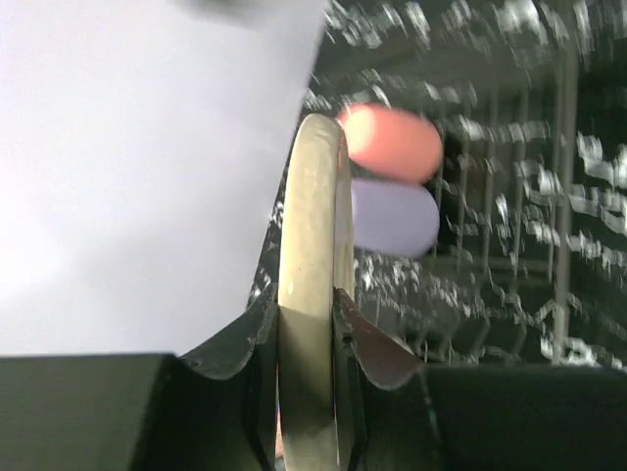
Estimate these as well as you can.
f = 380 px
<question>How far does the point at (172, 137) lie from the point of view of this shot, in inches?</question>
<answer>22.8</answer>
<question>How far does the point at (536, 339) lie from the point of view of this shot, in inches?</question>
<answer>14.4</answer>
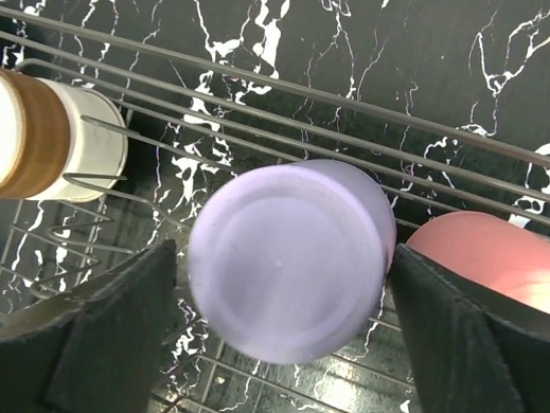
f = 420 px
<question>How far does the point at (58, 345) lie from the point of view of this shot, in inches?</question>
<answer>2.9</answer>
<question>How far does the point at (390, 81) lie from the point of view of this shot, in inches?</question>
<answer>10.4</answer>
